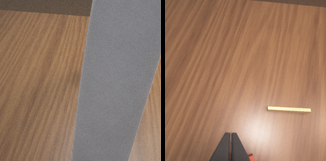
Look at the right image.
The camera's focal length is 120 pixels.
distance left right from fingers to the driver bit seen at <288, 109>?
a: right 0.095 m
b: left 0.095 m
a
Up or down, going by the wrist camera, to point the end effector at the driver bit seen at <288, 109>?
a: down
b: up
b
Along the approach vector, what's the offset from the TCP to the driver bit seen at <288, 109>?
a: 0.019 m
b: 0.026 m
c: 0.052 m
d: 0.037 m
c
